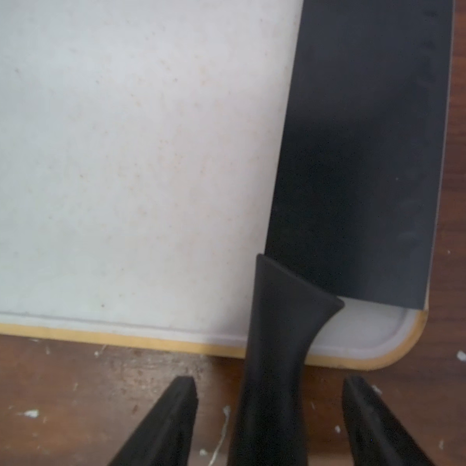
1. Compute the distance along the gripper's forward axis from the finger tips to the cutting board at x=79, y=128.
0.065 m
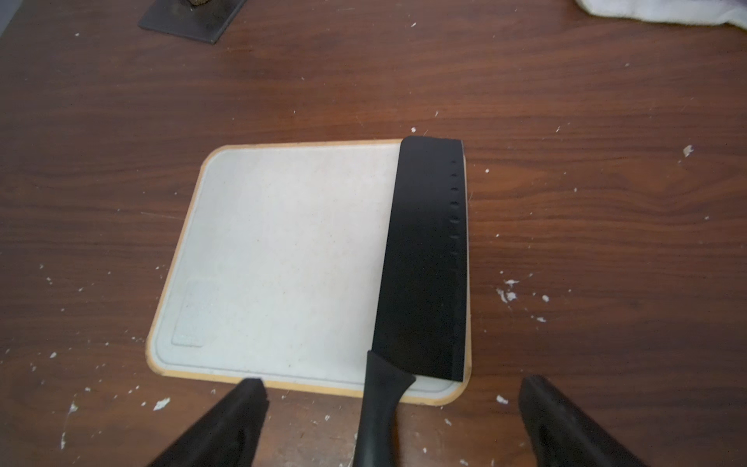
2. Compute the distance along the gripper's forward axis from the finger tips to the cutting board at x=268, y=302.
0.112 m
